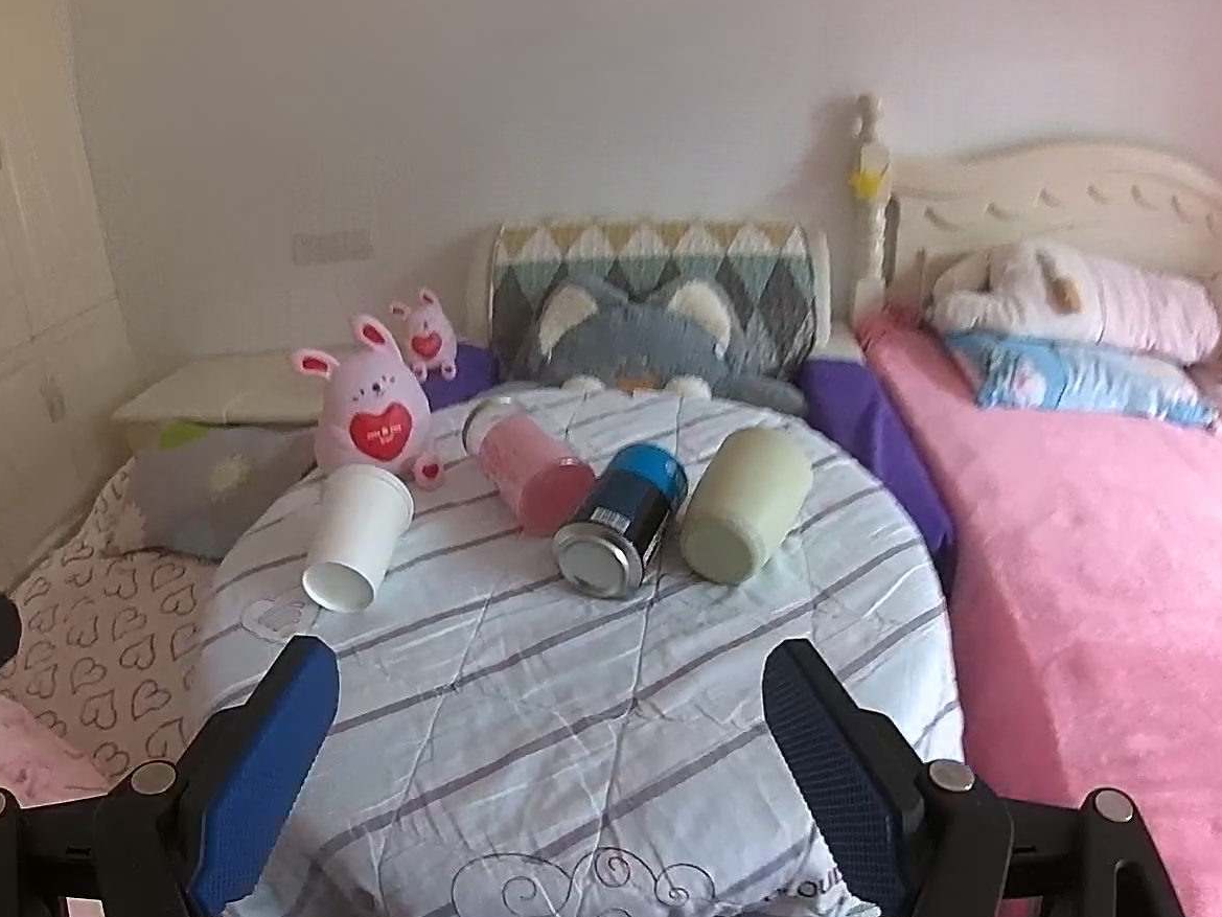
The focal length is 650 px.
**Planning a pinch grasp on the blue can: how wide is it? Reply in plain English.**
Probably around 0.059 m.

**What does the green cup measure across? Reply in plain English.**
0.070 m wide.

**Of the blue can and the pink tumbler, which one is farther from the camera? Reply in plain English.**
My answer is the pink tumbler.

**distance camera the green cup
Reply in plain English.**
Roughly 0.416 m.

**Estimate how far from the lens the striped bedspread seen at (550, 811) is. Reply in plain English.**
Estimated at 0.294 m.

